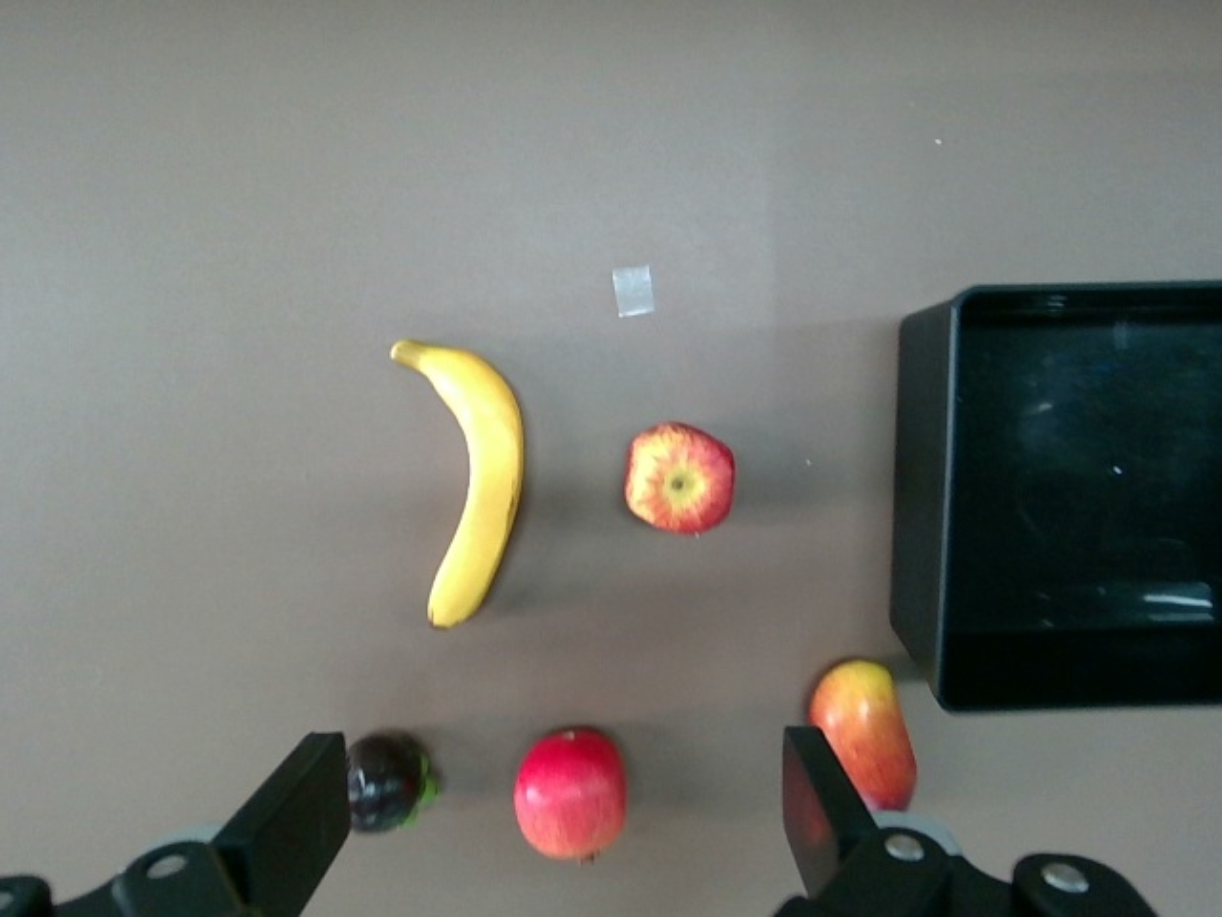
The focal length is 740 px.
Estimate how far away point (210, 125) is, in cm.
46.4
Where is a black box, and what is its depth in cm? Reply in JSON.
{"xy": [1058, 545], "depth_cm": 50.8}
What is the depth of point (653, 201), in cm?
47.3
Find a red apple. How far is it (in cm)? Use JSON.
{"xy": [569, 791], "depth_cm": 46.8}
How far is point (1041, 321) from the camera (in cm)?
48.3
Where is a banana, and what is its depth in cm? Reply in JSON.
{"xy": [472, 390], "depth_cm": 46.2}
